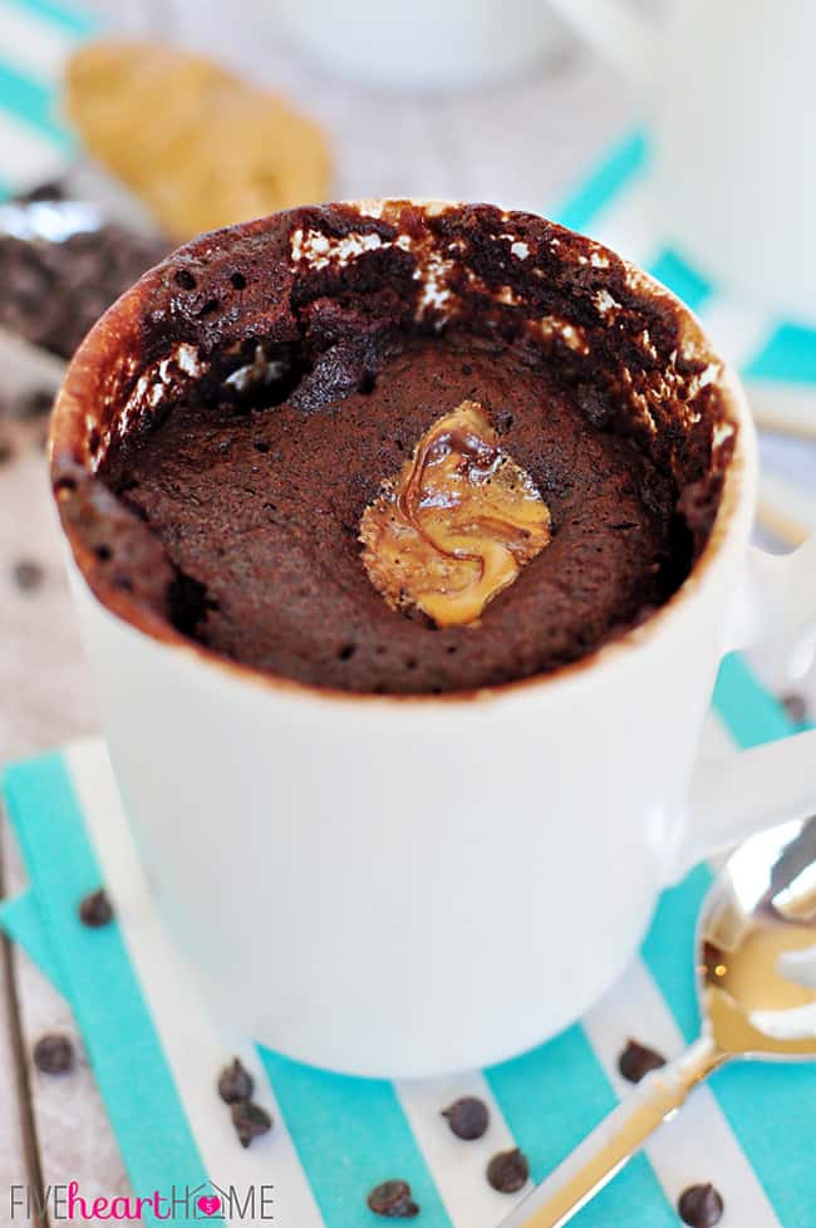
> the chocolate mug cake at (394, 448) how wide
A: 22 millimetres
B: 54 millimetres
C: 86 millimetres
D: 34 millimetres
C
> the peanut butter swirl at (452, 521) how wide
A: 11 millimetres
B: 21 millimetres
B
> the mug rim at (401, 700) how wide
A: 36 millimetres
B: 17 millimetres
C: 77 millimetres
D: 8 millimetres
C
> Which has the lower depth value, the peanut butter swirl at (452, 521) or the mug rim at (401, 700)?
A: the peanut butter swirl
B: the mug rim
B
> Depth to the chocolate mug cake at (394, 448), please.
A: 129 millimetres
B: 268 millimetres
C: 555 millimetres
B
